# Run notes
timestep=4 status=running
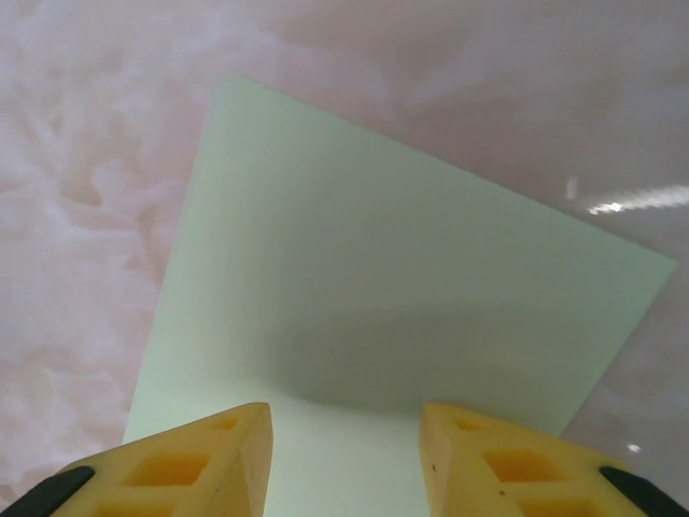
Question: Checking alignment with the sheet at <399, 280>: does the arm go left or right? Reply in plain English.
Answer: Confirmed: right.

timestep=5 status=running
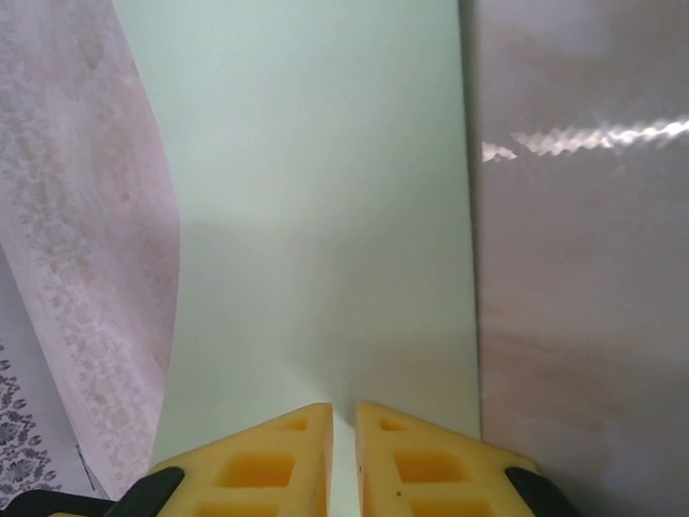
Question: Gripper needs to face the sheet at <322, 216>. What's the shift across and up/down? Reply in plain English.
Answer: Go 0.5cm to the left and 4.5cm up.

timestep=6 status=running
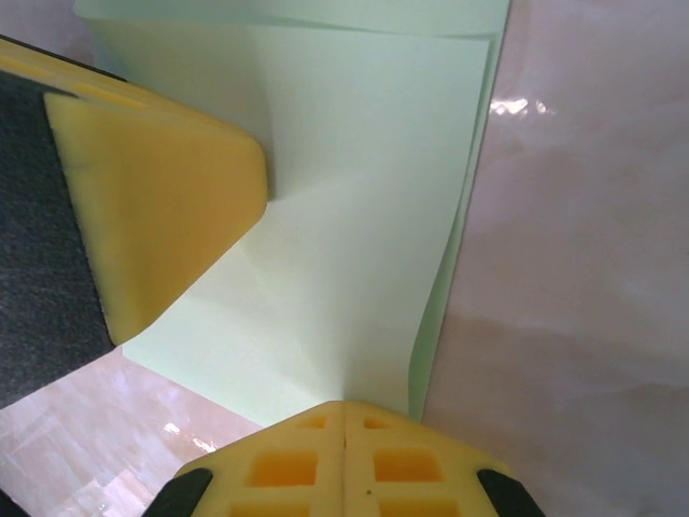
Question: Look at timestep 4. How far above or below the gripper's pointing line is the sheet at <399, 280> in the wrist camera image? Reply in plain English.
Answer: Roughly 3.1cm up.

